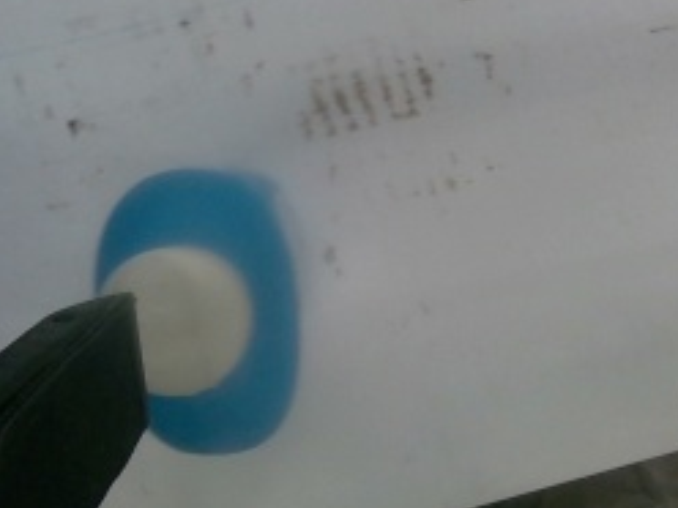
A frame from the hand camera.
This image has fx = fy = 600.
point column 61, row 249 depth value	309 millimetres.
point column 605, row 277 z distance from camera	324 millimetres.
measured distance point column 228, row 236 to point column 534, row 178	165 millimetres.
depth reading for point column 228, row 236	310 millimetres.
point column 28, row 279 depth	309 millimetres.
